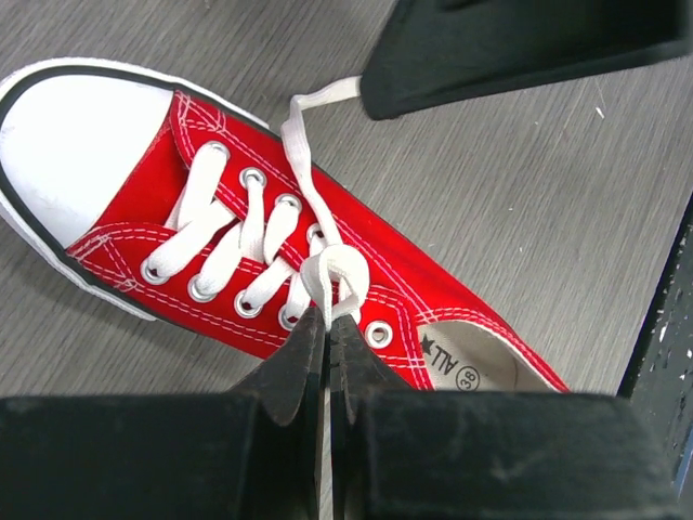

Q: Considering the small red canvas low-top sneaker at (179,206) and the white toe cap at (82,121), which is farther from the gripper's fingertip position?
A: white toe cap
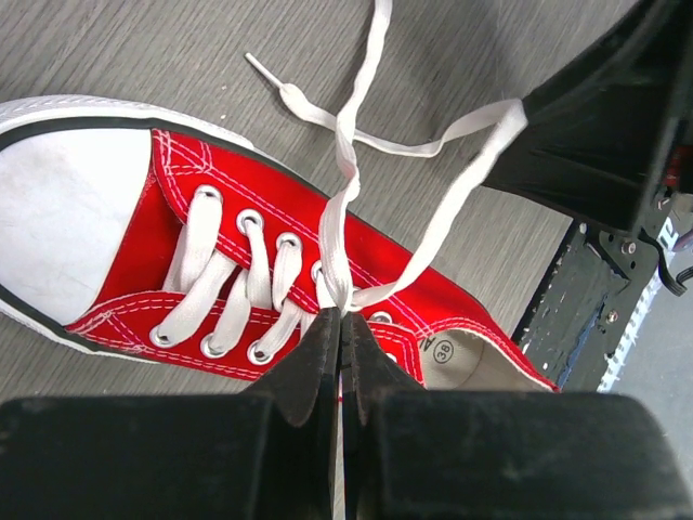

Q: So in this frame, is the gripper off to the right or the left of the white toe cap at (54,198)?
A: right
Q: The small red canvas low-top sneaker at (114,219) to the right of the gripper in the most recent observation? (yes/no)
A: No
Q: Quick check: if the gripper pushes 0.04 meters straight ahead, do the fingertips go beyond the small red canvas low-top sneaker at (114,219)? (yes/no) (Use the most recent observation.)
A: Yes
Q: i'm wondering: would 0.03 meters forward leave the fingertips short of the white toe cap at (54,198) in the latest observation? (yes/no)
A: No
